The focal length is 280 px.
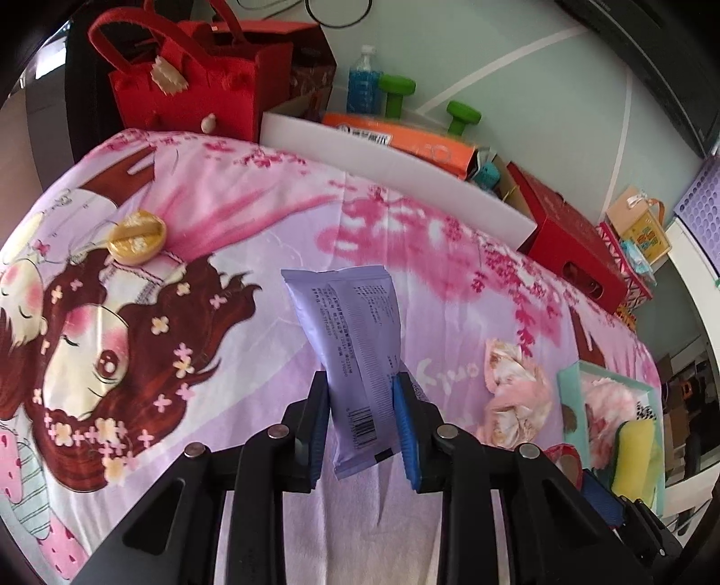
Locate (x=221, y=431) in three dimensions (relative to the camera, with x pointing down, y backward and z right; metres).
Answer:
(0.063, -0.122, -0.072)

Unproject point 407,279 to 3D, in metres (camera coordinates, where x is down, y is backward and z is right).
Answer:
(-0.025, -0.226, 0.040)

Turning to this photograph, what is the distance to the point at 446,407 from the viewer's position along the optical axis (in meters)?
0.17

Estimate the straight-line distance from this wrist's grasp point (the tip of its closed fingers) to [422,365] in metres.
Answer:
0.07

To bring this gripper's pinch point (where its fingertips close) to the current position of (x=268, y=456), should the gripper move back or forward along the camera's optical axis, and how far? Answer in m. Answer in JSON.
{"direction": "back", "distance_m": 0.066}

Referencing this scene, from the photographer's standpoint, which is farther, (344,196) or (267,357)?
(344,196)

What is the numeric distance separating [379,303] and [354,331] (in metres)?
0.02

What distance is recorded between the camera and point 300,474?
0.06 m

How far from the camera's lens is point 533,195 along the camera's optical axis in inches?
15.82

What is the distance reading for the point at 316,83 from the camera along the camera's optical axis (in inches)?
15.01

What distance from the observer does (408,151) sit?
30.5 cm

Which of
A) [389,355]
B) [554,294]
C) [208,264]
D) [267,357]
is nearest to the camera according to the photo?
[389,355]

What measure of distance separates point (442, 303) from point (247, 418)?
171 mm

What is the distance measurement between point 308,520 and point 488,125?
2.276 feet

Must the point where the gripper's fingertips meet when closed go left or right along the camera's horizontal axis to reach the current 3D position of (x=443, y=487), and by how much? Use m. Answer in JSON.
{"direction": "right", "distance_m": 0.024}

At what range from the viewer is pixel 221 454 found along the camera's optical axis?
6.9cm

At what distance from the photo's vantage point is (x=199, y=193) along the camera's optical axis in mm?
210

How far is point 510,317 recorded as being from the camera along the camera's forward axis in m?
0.24

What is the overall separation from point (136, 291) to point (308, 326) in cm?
13.4

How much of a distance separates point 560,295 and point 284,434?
380mm

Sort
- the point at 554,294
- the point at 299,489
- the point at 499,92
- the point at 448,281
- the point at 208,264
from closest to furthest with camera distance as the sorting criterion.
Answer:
the point at 299,489, the point at 208,264, the point at 448,281, the point at 554,294, the point at 499,92

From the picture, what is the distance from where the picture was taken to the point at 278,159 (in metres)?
0.28

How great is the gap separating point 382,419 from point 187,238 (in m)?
0.19

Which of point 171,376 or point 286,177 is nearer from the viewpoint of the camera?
point 171,376

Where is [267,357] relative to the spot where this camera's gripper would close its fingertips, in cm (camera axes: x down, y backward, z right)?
(-0.8, -2.3, -5.3)

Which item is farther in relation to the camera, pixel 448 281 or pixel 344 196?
pixel 344 196

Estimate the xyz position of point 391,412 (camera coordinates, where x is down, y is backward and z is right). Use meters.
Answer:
(0.045, -0.115, 0.014)
